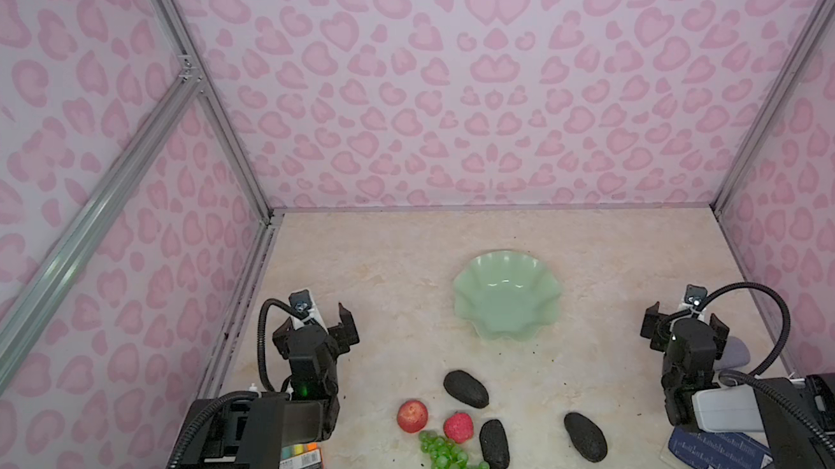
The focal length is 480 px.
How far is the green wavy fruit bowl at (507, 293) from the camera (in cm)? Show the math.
Opposite edges: (453, 293), (561, 293)
Real size ~ 22.9 cm
Apparent size = 561 - 453 = 108 px
Distance from the camera = focal length * real size / apparent size = 480 * 22.9 / 108 = 101.8 cm
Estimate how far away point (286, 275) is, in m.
1.118
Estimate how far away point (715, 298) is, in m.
0.769
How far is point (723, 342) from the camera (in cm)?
83.9
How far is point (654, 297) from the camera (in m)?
1.058
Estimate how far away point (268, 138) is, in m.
1.100
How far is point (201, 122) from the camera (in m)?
1.004
